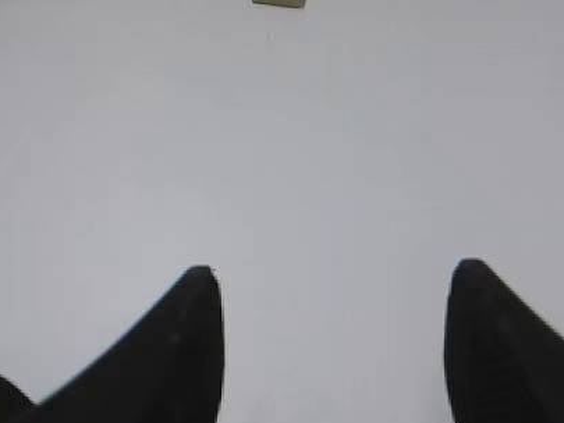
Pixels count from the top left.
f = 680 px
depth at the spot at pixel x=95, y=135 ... 394mm
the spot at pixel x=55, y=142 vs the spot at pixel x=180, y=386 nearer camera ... the spot at pixel x=180, y=386
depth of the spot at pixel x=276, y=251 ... 355mm
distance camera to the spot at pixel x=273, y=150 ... 383mm
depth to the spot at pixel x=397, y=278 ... 344mm
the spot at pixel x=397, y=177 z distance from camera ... 371mm
